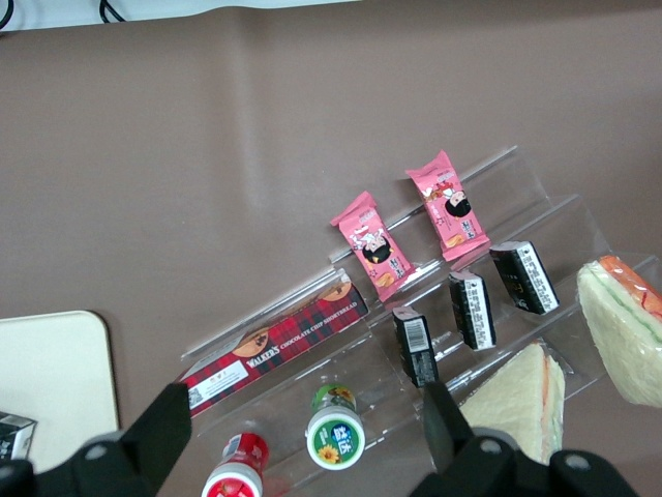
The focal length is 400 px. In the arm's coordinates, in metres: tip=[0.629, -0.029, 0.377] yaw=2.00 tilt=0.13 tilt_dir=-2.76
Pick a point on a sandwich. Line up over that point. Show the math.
Sandwich: pixel (622, 305)
Going straight down, the gripper lands at: (326, 298)
Offset right in the image ≈ 0.266 m
Offset up in the image ≈ -0.002 m
Image right, in the arm's axes = (cos(yaw), sin(yaw)) = (cos(2.00), sin(2.00)) = (-0.416, 0.909)
Image up, in the arm's axes = (-sin(yaw), cos(yaw)) = (-0.909, -0.416)
Move = offset right × image right + offset up × image up = 0.266 × (-0.416, 0.909) + (-0.002) × (-0.909, -0.416) = (-0.109, 0.243) m
Target = tip + move = (0.629, -0.029) + (-0.109, 0.243) = (0.520, 0.214) m
Length of the move = √((-0.109)² + 0.243²) = 0.266 m
Lined up before moving (within 0.02 m)? 0.266 ≥ 0.02, so no
